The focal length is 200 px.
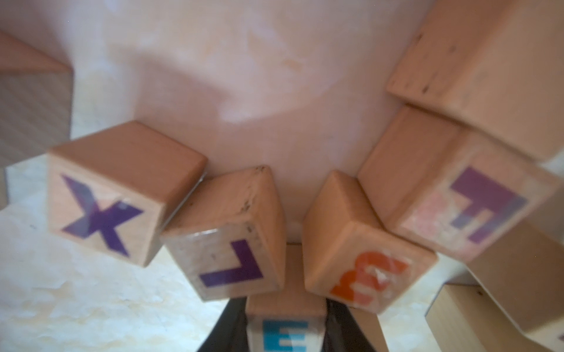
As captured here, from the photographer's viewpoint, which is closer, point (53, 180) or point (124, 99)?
point (53, 180)

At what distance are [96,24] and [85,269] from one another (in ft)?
0.389

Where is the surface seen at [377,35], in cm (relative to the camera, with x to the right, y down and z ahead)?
(2.9, -3.9, 6.0)

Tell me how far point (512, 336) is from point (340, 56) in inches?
5.09

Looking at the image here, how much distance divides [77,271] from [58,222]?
0.087m

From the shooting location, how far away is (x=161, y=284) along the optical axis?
0.113 metres

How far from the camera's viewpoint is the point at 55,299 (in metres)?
0.123

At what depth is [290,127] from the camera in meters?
0.071

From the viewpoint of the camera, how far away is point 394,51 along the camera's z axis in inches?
2.42

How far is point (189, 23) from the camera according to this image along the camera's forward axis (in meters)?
0.061

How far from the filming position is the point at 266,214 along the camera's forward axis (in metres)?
0.062

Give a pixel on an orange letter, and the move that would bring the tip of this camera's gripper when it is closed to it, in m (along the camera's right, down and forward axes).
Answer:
(363, 265), offset (0.023, -0.025, -0.037)

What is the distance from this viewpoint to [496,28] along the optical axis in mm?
37

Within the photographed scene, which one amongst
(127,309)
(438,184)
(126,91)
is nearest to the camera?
(438,184)

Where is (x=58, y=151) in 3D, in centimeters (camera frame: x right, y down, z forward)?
(-5.4, -0.4, 4.8)

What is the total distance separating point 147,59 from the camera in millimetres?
65

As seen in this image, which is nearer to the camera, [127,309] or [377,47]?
[377,47]

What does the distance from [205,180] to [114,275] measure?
0.090 meters
